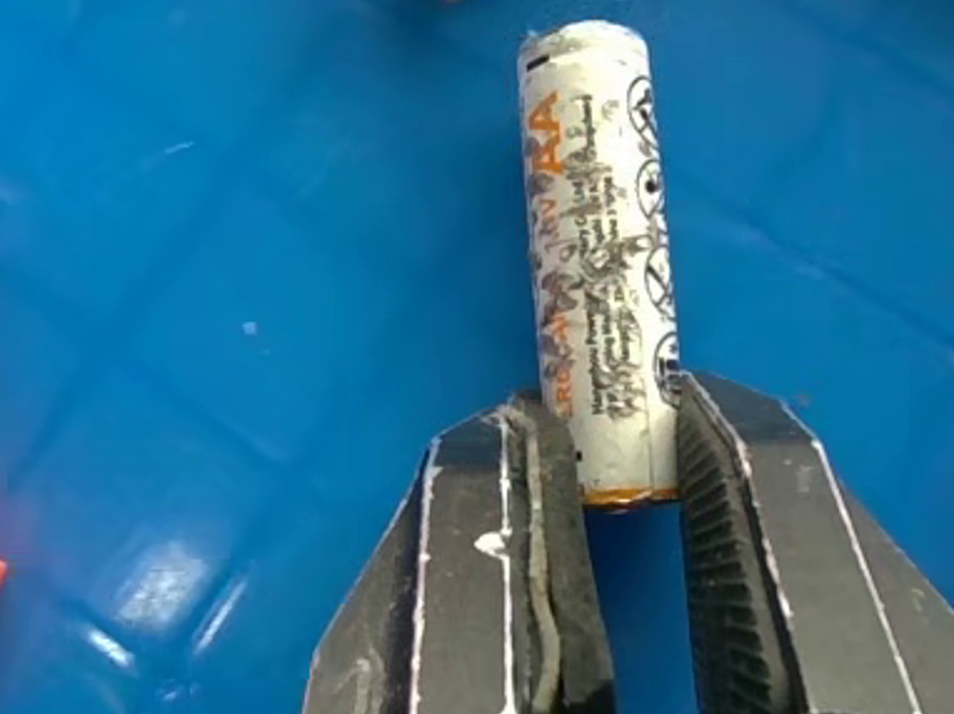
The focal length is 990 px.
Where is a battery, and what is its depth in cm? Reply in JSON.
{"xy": [598, 273], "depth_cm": 9.8}
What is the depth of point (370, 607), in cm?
6.7
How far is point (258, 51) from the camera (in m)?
0.119
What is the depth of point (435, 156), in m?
0.116
